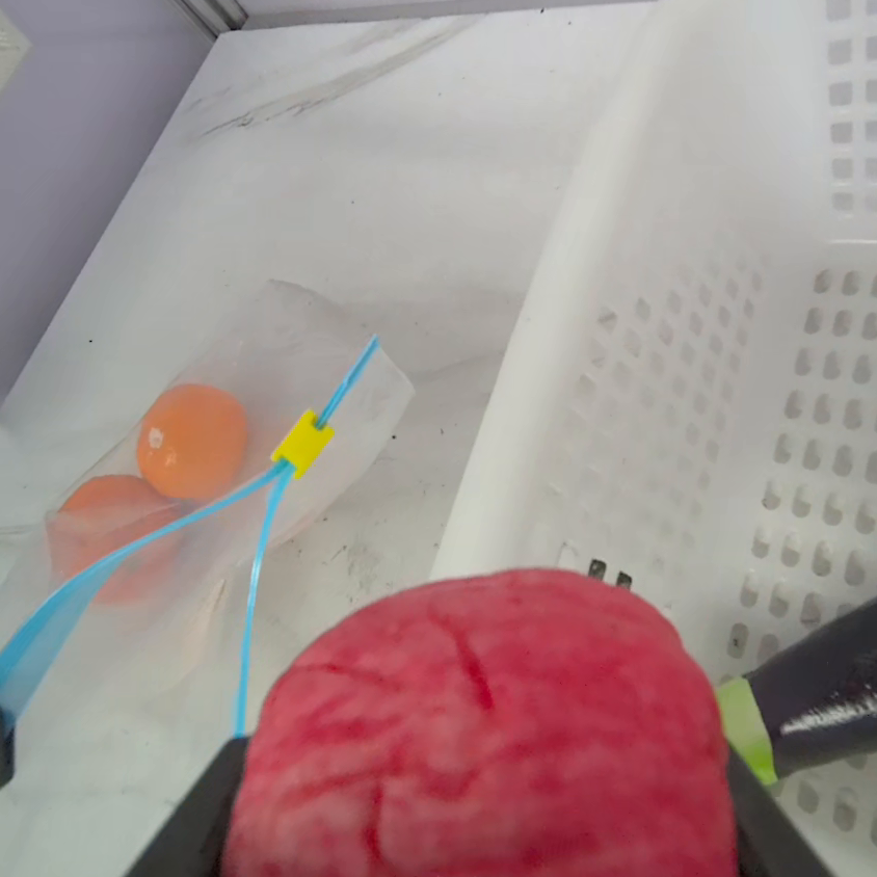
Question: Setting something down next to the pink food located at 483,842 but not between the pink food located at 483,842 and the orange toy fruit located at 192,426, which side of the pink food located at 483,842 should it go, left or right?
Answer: Right

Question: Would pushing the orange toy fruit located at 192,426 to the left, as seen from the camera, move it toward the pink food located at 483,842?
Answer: No

